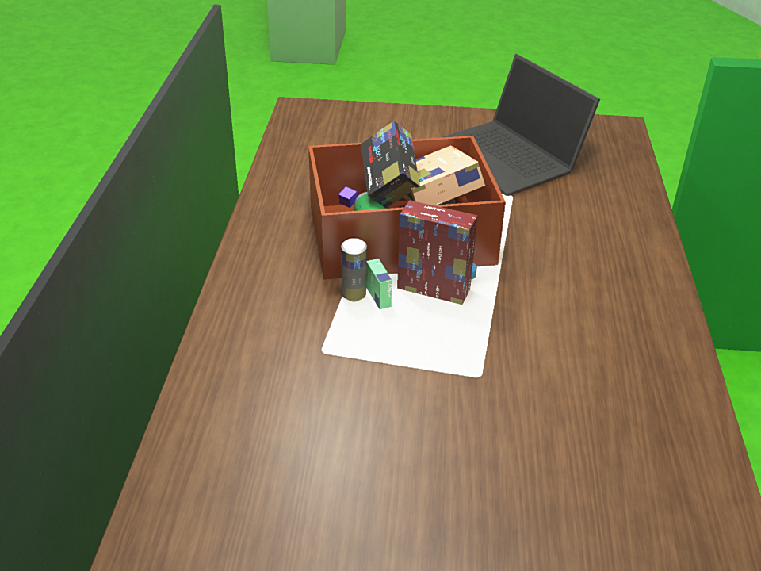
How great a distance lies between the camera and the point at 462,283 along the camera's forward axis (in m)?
1.88

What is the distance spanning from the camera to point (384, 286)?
1867 millimetres

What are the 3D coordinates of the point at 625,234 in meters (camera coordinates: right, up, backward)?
(0.588, 0.123, -2.146)

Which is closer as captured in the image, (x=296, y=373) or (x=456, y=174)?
(x=296, y=373)

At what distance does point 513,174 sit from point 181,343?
1.00 metres

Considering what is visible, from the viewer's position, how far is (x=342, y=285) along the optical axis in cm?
191.3

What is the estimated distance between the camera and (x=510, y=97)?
2.50 m

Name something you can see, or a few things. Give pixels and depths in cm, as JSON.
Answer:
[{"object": "box", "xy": [445, 177], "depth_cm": 197.1}]

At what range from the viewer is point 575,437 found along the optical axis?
1.63 metres

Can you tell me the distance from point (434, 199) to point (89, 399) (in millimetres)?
839

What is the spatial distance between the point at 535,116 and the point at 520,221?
40.2 cm

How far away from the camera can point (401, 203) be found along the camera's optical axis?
2.23 m

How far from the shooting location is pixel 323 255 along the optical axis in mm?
1942

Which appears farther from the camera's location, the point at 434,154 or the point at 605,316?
the point at 434,154

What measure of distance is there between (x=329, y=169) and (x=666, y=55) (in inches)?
140.77

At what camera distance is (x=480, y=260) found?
2019 millimetres

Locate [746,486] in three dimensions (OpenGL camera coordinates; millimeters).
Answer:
(633, -348, -1544)

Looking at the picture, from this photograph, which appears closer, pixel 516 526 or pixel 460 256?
pixel 516 526
